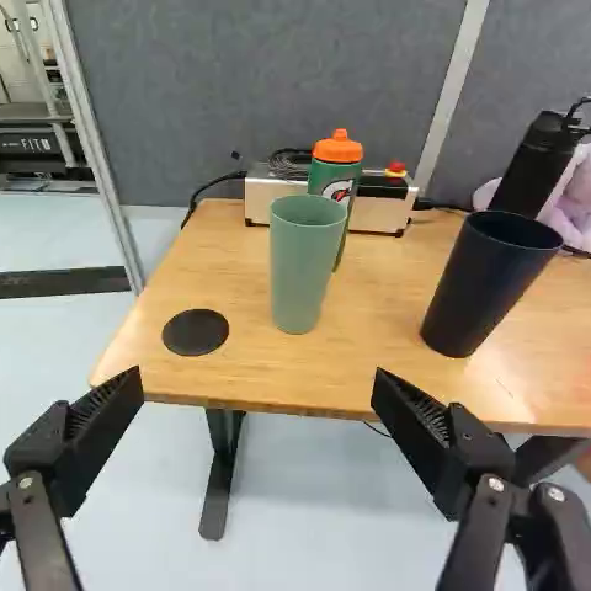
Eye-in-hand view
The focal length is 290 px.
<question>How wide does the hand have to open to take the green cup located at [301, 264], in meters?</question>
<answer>roughly 0.07 meters</answer>
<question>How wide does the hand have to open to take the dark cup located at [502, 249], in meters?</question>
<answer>roughly 0.08 meters</answer>
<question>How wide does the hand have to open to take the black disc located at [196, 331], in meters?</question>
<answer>roughly 0.09 meters</answer>
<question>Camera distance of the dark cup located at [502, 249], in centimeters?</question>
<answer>roughly 28 centimeters</answer>
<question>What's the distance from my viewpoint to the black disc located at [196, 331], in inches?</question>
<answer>roughly 16 inches</answer>
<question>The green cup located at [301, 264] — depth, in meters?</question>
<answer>roughly 0.33 meters</answer>
